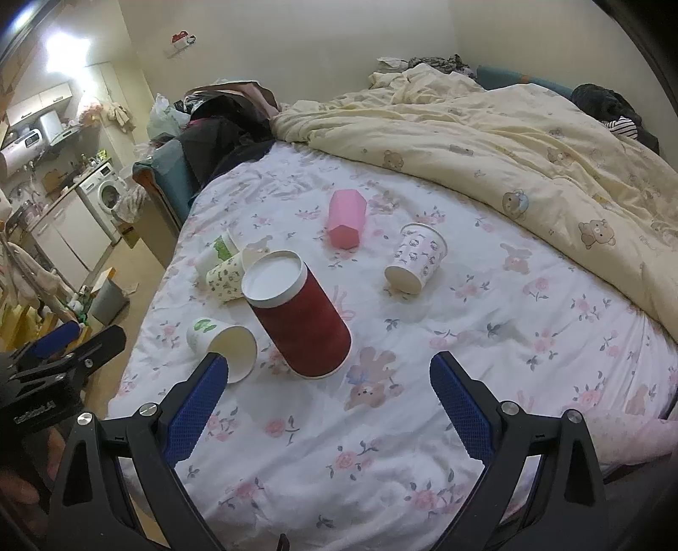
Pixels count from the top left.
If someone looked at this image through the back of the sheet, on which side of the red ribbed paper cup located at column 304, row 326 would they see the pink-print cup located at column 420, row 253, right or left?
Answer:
left
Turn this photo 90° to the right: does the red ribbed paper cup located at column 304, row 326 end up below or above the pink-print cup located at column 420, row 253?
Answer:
above
